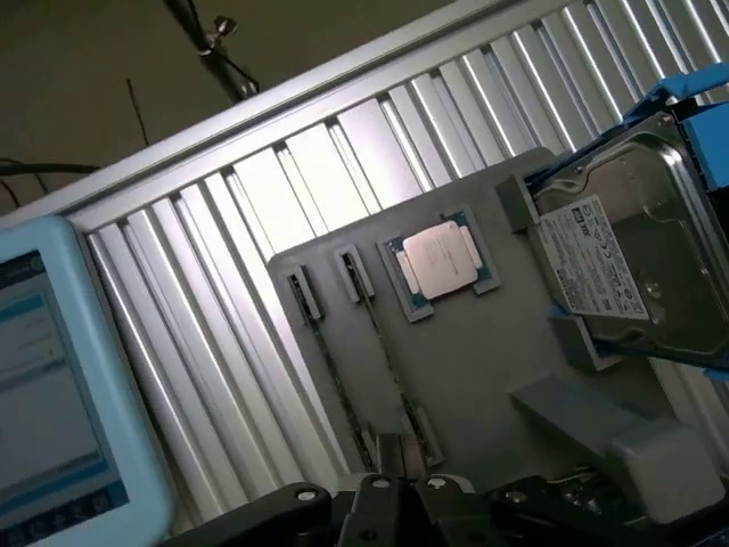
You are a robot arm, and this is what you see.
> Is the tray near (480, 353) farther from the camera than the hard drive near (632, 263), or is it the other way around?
The tray.
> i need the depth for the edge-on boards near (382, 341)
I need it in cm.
29.5 cm.
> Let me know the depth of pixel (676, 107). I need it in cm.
15.1 cm.
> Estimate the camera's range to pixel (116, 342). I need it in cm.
28.0 cm.
